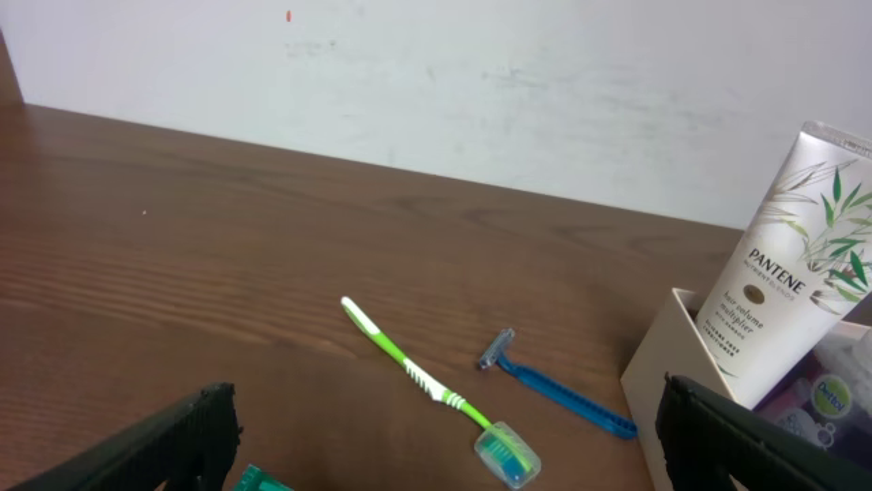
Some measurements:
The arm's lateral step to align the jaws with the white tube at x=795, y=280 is 18.5 centimetres right.
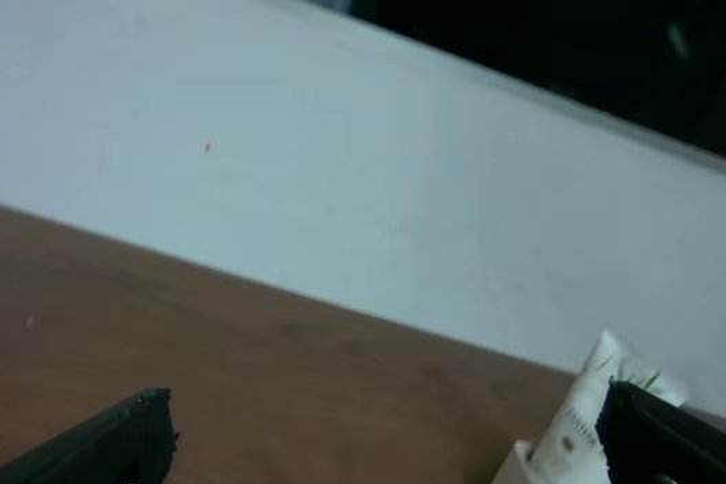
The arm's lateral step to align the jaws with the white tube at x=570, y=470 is 13.7 centimetres right.
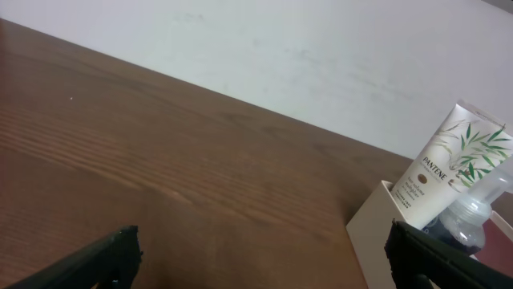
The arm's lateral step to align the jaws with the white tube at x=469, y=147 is 20.4 centimetres right.
